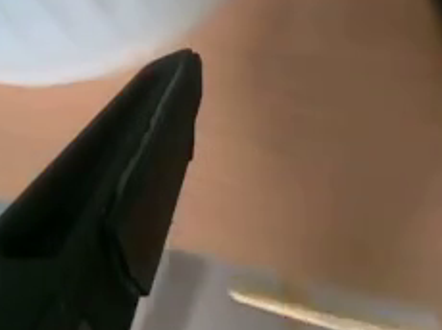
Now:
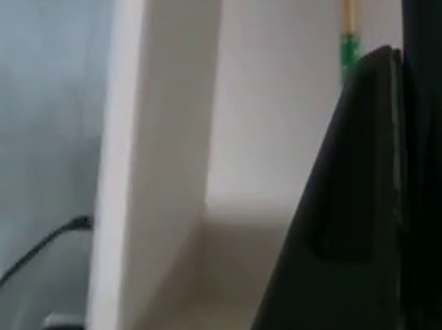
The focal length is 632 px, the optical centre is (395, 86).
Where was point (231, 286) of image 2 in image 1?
out of view
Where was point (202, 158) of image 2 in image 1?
out of view
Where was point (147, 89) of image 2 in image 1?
out of view
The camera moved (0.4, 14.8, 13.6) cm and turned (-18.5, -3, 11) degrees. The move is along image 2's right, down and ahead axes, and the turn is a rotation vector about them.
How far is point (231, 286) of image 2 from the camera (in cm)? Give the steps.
Match in image 1: out of view, so can't triangulate
Estimated depth ~ 48.8 cm
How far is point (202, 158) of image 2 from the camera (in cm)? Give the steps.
Match in image 1: out of view, so can't triangulate
Estimated depth ~ 48.7 cm
